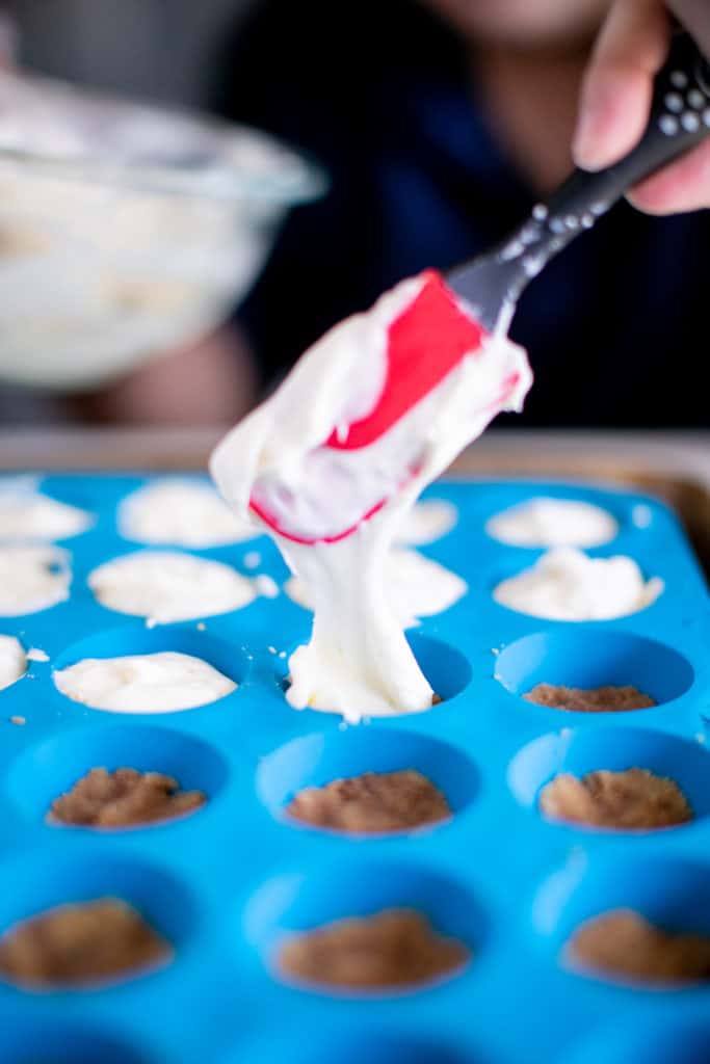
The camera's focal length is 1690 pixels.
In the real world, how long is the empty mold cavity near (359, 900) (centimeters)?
4.3 cm
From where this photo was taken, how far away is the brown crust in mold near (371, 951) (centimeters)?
29.9 cm
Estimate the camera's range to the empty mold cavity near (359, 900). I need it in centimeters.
31.1 cm
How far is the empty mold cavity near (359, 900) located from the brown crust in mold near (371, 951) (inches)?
0.6 in
